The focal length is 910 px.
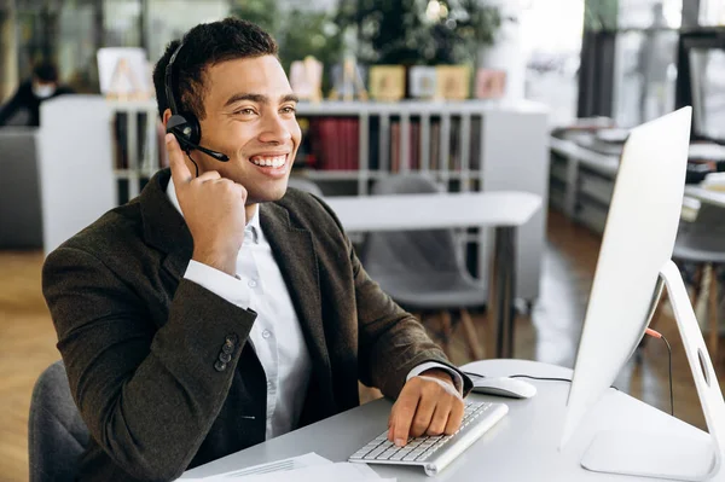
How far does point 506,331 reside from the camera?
3.76 meters

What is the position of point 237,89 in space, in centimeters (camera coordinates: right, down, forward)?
(-20, -24, 146)

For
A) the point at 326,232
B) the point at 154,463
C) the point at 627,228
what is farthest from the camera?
the point at 326,232

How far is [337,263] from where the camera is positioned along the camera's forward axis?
5.64ft

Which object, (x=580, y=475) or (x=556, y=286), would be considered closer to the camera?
(x=580, y=475)

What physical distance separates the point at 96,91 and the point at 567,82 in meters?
5.00

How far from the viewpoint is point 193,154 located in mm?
1494

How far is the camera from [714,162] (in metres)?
4.36

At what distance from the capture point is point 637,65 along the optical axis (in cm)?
772

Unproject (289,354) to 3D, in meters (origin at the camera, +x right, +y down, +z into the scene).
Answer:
(-0.13, 0.20, 1.60)

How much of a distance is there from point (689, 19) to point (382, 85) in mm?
2631

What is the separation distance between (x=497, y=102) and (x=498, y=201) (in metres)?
1.87

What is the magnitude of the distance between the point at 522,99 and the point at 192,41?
5584 millimetres

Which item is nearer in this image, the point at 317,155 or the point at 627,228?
the point at 627,228

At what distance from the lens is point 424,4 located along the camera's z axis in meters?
5.76

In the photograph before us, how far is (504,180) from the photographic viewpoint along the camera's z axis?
5105mm

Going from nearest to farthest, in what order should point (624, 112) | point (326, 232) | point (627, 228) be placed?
point (627, 228) → point (326, 232) → point (624, 112)

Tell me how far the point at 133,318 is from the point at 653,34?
6.82 meters

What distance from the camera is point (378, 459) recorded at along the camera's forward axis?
4.23 feet

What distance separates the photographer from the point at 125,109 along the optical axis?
16.5 ft

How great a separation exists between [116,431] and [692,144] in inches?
163

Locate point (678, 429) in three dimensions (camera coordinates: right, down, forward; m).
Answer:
(0.50, 0.30, 1.44)

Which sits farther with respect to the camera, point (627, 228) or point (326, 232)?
point (326, 232)
